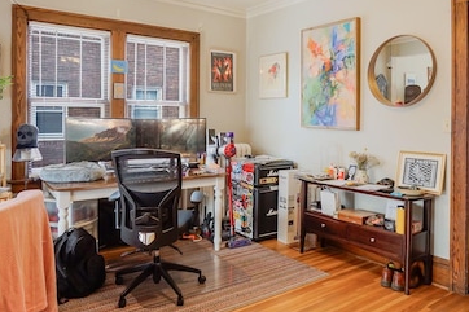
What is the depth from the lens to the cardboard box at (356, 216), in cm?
327.9
